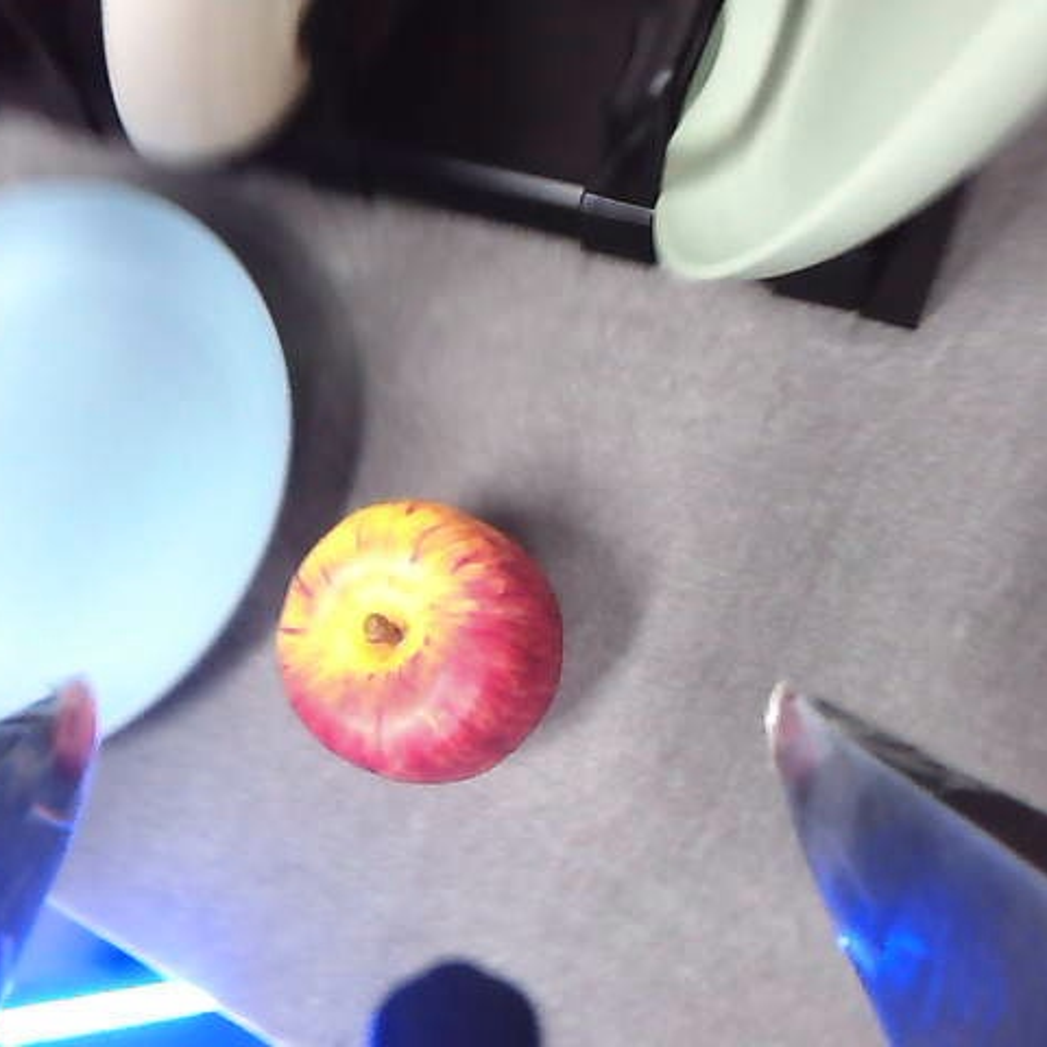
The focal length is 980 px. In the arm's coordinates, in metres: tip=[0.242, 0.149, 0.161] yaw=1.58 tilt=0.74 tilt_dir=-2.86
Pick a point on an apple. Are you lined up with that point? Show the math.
Apple: at (417, 642)
Spot straight below the gripper: (562, 790)
Error right in the image ≈ -0.025 m
Error up in the image ≈ 0.028 m
Image right, in the arm's axes = (cos(yaw), sin(yaw)) = (cos(1.58), sin(1.58)) = (-0.009, 1.000)
Image up, in the arm's axes = (-sin(yaw), cos(yaw)) = (-1.000, -0.009)
Move = error right × image right + error up × image up = -0.025 × (-0.009, 1.000) + 0.028 × (-1.000, -0.009) = (-0.028, -0.025) m
Target = tip + move = (0.242, 0.149) + (-0.028, -0.025) = (0.214, 0.124) m
Length of the move = √((-0.028)² + (-0.025)²) = 0.038 m
Lined up (within 0.02 m)? 0.038 ≥ 0.02, so no
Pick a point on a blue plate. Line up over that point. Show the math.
Blue plate: at (9, 461)
Spot straight below the gripper: (562, 790)
Error right in the image ≈ -0.187 m
Error up in the image ≈ 0.111 m
Image right, in the arm's axes = (cos(yaw), sin(yaw)) = (cos(1.58), sin(1.58)) = (-0.009, 1.000)
Image up, in the arm's axes = (-sin(yaw), cos(yaw)) = (-1.000, -0.009)
Move = error right × image right + error up × image up = -0.187 × (-0.009, 1.000) + 0.111 × (-1.000, -0.009) = (-0.109, -0.188) m
Target = tip + move = (0.242, 0.149) + (-0.109, -0.188) = (0.133, -0.039) m
Length of the move = √((-0.109)² + (-0.188)²) = 0.217 m
Lined up already (within 0.02 m)? 0.217 ≥ 0.02, so no
